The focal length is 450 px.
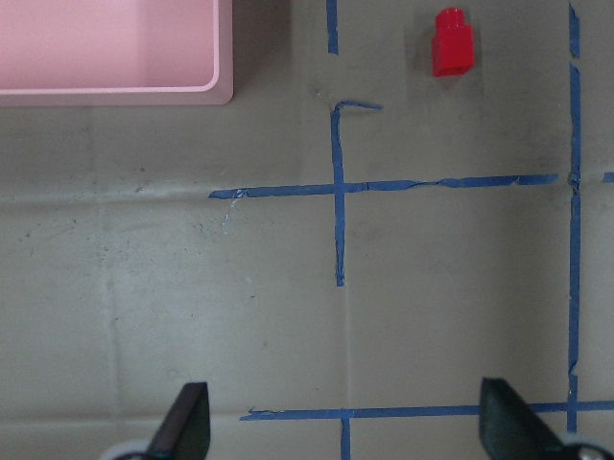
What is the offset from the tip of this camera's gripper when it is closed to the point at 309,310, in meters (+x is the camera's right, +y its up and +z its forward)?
(-0.011, -0.026, 0.307)

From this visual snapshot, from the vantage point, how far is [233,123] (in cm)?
45.2

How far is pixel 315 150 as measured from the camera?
0.45 m

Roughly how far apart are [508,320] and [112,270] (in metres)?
0.42

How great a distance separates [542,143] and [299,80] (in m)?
0.25

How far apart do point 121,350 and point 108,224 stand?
13.5 centimetres

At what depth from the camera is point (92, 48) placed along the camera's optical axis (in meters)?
0.45

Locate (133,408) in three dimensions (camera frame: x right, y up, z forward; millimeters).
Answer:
(-190, -194, 483)

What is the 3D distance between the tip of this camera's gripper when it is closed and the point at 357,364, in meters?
0.32

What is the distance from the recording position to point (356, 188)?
1.491 feet

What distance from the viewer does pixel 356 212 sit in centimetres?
45.7

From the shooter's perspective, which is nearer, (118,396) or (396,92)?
(396,92)

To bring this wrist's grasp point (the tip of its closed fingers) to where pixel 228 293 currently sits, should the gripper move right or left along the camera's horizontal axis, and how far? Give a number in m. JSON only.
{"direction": "left", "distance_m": 0.096}

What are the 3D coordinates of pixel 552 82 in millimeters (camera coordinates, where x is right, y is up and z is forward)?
(240, 146, 440)

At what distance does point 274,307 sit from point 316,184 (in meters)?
0.14

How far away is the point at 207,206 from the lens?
461mm

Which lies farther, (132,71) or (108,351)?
(108,351)

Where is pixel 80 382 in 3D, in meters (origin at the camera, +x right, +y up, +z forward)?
(-0.248, -0.166, 0.482)

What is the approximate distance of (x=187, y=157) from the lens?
0.46 m

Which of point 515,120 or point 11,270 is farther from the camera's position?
point 11,270

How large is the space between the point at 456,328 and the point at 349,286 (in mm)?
119

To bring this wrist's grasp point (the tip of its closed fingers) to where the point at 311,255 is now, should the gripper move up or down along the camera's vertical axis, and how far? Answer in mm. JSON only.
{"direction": "up", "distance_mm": 31}

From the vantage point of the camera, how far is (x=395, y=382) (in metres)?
0.47

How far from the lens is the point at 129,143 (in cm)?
45.8

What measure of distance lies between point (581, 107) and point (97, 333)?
0.55m
